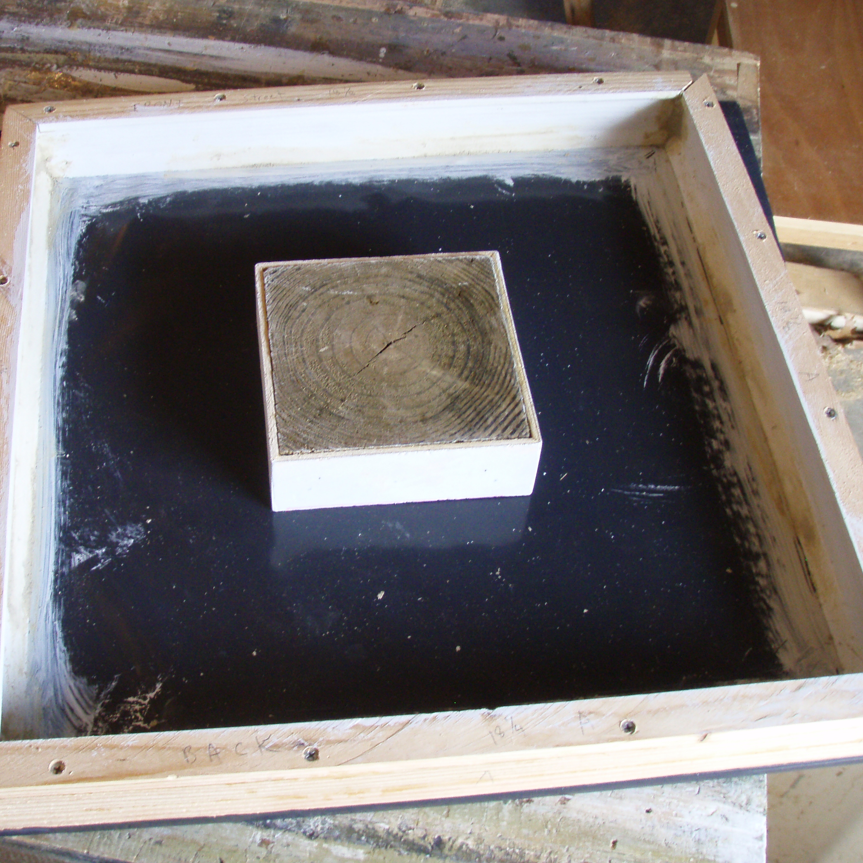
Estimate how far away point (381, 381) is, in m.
0.880
